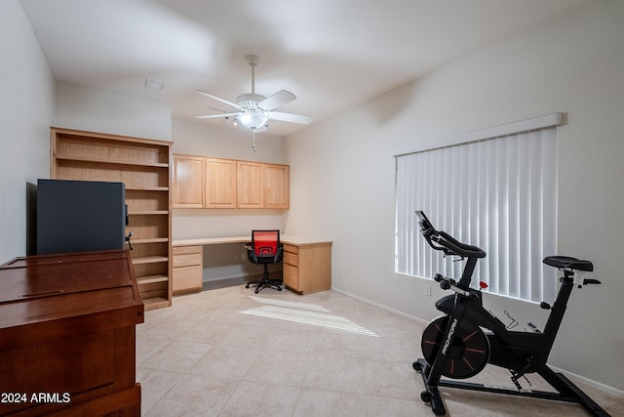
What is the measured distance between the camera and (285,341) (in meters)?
2.75

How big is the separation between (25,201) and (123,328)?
2156 mm

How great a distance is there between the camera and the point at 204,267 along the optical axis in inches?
197

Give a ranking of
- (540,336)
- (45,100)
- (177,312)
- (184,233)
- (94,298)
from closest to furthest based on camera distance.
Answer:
(94,298) < (540,336) < (45,100) < (177,312) < (184,233)

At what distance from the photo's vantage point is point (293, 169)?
552cm

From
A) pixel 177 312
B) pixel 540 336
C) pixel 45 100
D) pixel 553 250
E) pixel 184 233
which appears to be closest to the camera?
pixel 540 336

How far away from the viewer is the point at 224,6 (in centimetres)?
210

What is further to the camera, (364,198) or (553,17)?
(364,198)

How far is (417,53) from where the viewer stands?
2.72 meters

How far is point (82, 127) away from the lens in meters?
3.48

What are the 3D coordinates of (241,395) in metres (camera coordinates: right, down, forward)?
(-0.49, 1.29, 1.96)

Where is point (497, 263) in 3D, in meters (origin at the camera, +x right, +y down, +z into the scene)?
(1.69, 0.50, 2.58)

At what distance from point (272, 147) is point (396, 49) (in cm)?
346

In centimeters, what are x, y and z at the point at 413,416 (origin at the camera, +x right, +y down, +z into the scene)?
(63, 129, 176)

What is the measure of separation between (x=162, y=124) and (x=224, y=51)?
1859mm

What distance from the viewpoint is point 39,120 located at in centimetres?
262

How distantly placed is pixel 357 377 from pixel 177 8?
3092 mm

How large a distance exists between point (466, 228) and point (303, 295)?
244cm

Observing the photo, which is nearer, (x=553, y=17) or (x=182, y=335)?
(x=553, y=17)

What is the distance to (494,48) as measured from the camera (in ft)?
8.40

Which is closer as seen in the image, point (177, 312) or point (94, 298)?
point (94, 298)

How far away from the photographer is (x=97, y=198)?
237 cm

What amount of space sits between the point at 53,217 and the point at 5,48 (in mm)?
1160
